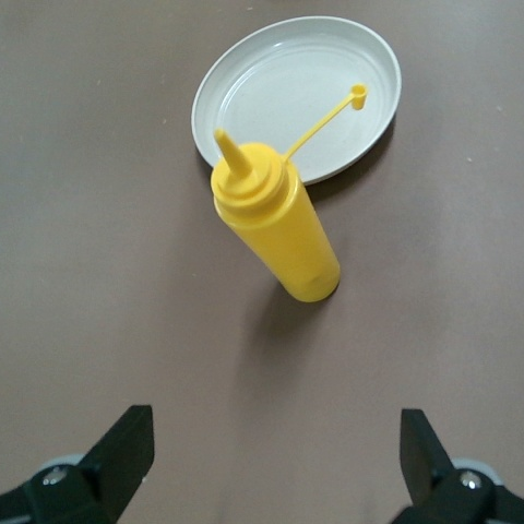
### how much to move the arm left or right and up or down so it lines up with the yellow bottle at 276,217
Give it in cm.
It needs 0.5 centimeters to the left and 7.7 centimeters up.

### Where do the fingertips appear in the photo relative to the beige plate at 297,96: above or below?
In the photo, the fingertips are below the beige plate at 297,96.

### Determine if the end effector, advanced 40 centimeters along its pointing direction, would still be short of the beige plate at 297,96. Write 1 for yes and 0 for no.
0

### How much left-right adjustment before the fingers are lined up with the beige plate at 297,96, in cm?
About 0.3 centimeters to the right.

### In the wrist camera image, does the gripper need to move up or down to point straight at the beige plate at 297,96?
Shift up, then it points at the beige plate at 297,96.

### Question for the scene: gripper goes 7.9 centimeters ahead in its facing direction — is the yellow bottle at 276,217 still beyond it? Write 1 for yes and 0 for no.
0

